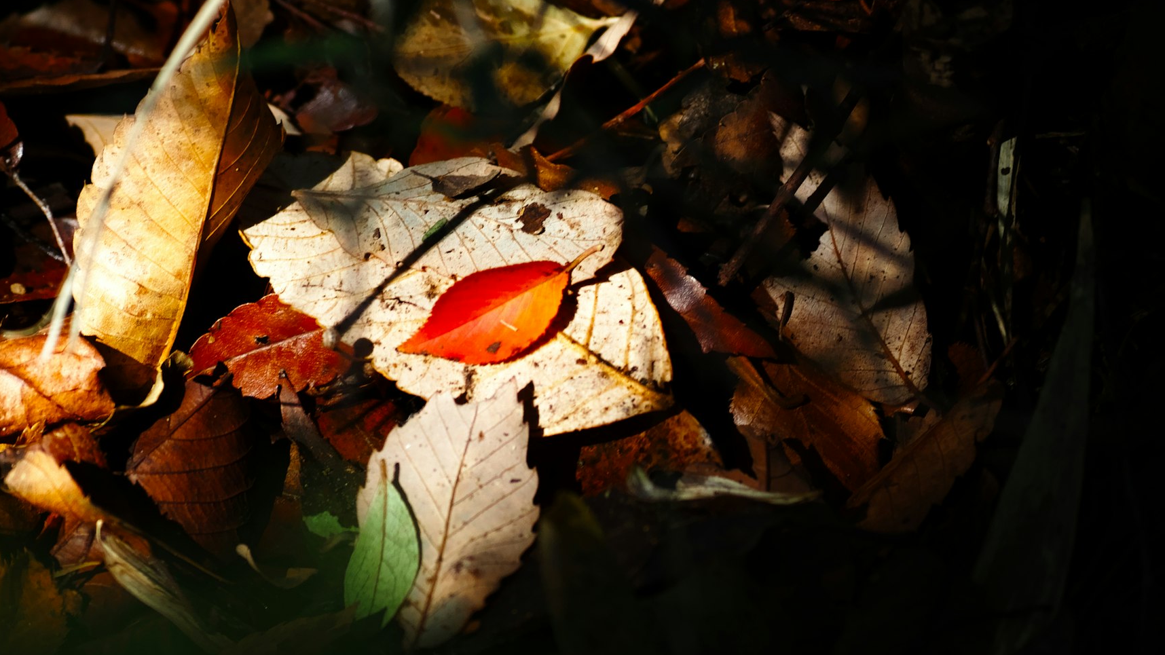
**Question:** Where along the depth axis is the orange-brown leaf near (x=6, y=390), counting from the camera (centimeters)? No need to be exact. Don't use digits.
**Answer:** forty-five centimetres

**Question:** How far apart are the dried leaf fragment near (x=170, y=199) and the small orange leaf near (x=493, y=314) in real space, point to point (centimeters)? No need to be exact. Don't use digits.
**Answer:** nine centimetres

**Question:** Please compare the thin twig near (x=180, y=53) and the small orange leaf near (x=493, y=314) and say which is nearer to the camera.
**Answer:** the thin twig

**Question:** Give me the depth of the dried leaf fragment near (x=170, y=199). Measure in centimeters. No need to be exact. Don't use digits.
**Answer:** forty-seven centimetres

